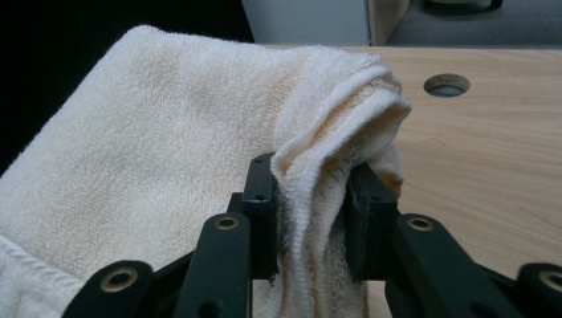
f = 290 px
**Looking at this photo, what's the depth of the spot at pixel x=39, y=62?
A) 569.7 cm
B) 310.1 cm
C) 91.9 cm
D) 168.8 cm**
C

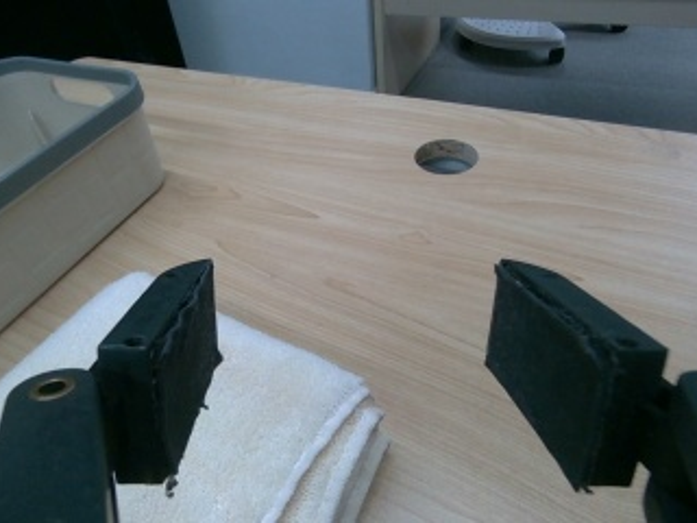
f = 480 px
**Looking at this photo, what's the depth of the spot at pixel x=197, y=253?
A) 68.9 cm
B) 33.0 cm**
B

